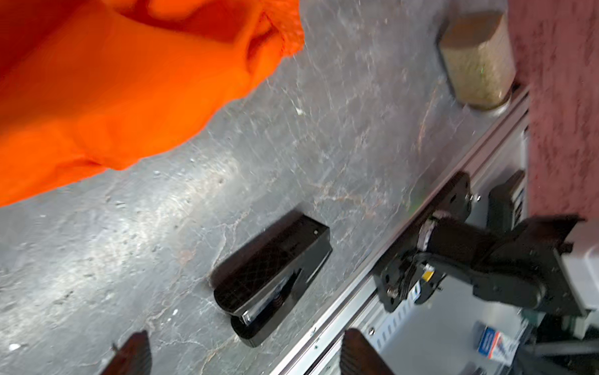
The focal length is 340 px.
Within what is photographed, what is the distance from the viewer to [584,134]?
1.940ft

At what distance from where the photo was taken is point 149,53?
0.138 meters

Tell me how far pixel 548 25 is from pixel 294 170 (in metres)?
0.481

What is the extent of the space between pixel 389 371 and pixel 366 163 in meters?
0.279

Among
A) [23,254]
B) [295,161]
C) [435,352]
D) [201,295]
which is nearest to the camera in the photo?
[23,254]

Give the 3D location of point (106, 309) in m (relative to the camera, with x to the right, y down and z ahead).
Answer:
(-0.122, 0.072, 0.202)

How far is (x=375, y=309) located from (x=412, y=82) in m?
0.243

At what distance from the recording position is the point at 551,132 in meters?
0.620

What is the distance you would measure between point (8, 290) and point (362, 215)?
11.87 inches

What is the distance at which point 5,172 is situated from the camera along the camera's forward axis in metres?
0.128

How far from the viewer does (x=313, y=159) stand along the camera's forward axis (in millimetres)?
300

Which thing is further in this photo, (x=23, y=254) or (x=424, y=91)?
(x=424, y=91)

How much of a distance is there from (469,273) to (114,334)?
0.356 m

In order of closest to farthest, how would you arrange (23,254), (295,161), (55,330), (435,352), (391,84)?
1. (23,254)
2. (55,330)
3. (295,161)
4. (391,84)
5. (435,352)

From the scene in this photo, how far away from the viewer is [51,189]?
6.27 inches

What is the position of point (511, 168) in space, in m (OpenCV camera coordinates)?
(0.343, -0.033, 0.622)

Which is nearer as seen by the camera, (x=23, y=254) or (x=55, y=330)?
(x=23, y=254)

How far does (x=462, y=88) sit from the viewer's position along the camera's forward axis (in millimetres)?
415

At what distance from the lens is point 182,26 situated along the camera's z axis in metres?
0.163

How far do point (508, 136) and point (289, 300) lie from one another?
48.2 centimetres

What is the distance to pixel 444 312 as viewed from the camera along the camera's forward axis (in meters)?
0.568

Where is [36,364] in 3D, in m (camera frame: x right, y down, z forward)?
(-0.152, 0.096, 0.181)

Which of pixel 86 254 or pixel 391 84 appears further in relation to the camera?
pixel 391 84
